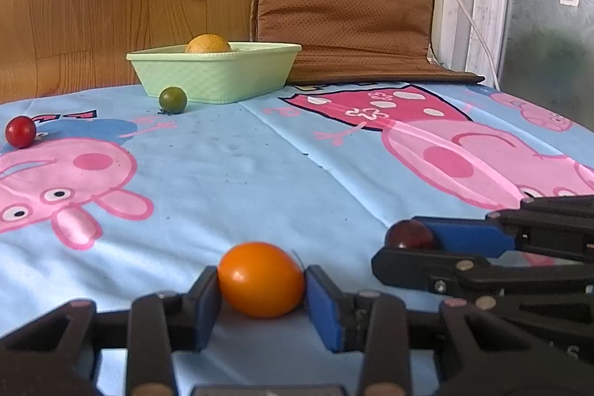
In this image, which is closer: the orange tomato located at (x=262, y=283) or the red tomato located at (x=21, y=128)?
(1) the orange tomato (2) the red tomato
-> 1
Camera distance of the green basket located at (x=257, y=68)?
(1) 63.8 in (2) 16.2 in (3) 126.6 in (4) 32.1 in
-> 2
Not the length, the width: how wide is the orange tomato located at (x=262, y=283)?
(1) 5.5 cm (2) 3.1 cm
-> 2
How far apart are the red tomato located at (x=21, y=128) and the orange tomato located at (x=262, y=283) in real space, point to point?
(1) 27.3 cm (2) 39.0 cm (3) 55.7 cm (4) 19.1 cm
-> 1
